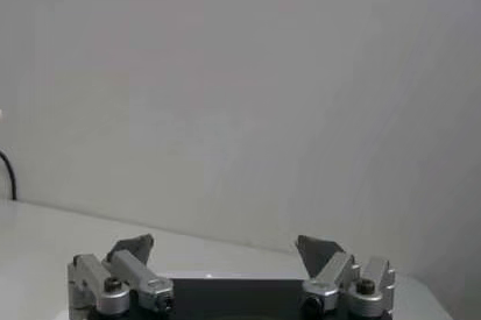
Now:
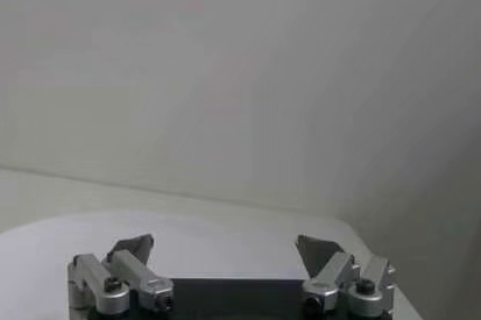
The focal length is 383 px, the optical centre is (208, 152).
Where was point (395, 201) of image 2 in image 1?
[477, 261]
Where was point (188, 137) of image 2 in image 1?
[252, 186]
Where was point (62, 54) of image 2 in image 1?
[129, 100]
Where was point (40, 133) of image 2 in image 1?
[104, 177]
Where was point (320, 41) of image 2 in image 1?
[396, 90]
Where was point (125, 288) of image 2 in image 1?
on the gripper
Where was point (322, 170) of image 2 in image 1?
[395, 224]
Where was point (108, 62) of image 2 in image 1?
[174, 109]
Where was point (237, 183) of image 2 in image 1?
[302, 234]
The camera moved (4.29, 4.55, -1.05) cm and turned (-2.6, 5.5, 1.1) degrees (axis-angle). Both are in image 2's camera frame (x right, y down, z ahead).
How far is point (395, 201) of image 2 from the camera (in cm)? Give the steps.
In image 1: (477, 261)
Lens distortion: small
Without the rotation = (477, 261) rotated by (2.6, -5.5, -1.1) degrees = (425, 232)
Parallax in y = 232 − 201 = 31 px
Pixels from centre = 232 − 152 = 80 px
Depth = (focal length × move down − pixels from centre × move ahead) / parallax = (383 × 4.55 − 80 × (-1.05)) / 31 = (1742.65 − (-84)) / 31 = 1826.65 / 31 = 58.9 cm
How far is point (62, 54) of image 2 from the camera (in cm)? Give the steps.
In image 1: (129, 100)
Lens distortion: small
Without the rotation = (129, 100) rotated by (2.6, -5.5, -1.1) degrees = (88, 83)
Parallax in y = 83 − 54 = 29 px
Pixels from centre = 83 − 152 = -69 px
Depth = (focal length × move down − pixels from centre × move ahead) / parallax = (383 × 4.55 − (-69) × (-1.05)) / 29 = (1742.65 − 72.45) / 29 = 1670.2 / 29 = 57.6 cm
